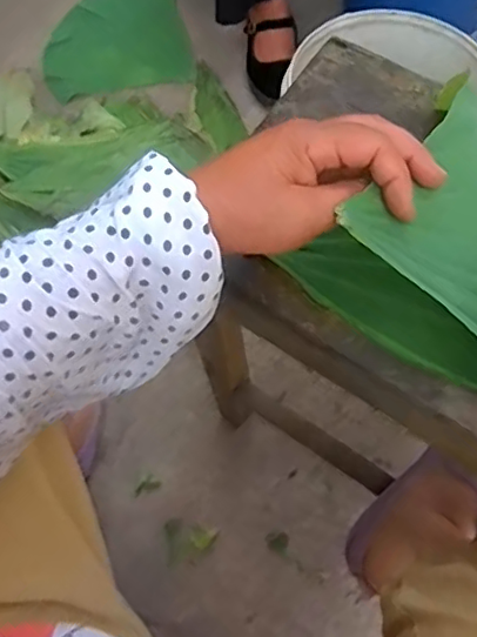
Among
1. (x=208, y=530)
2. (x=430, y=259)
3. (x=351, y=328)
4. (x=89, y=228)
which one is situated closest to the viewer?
(x=89, y=228)

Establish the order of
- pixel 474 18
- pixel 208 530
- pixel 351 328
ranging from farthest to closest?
pixel 474 18 → pixel 208 530 → pixel 351 328

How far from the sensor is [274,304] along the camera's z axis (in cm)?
45.7

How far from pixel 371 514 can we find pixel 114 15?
3.256 feet

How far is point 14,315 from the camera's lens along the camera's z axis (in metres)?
0.34

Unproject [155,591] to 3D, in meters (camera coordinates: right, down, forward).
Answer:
(-0.098, 0.331, 0.860)

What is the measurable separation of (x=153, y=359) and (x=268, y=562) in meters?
0.53

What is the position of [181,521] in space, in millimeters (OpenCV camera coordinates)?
(-70, 258, 892)

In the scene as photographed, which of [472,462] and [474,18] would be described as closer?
[472,462]

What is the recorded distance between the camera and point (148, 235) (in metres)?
0.35

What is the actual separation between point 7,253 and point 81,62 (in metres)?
0.95

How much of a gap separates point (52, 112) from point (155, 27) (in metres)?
0.26

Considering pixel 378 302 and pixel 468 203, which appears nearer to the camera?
pixel 468 203

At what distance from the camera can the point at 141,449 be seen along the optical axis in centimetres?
92.3

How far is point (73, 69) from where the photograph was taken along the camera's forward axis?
1.18 meters

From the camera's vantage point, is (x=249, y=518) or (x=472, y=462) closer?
(x=472, y=462)

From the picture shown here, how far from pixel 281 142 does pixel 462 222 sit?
0.13 metres

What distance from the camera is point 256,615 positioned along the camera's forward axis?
839 millimetres

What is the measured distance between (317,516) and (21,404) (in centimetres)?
59.2

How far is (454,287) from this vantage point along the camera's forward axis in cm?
38.7

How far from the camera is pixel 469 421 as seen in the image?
42.2 centimetres

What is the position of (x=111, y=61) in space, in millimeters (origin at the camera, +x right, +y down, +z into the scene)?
(-225, -458, 1177)

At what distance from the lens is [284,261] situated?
1.518ft
